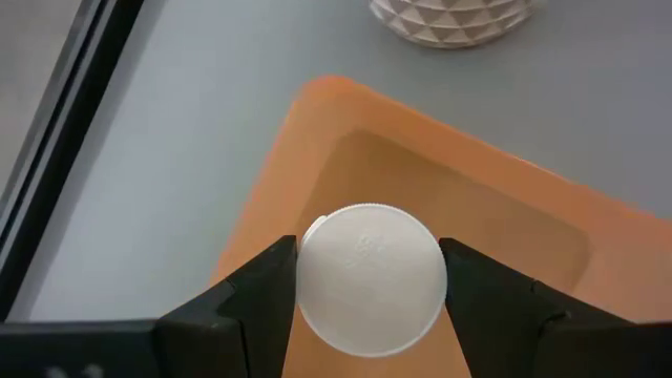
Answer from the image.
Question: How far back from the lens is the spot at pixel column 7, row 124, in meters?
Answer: About 0.27 meters.

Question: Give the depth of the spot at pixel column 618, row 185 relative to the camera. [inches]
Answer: About 7 inches.

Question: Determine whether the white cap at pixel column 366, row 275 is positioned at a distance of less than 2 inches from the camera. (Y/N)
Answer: N.

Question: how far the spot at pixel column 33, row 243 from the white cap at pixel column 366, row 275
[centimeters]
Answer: About 29 centimeters.

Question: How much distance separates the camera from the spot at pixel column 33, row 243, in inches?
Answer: About 10 inches.

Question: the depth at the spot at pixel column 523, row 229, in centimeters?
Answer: About 20 centimeters.

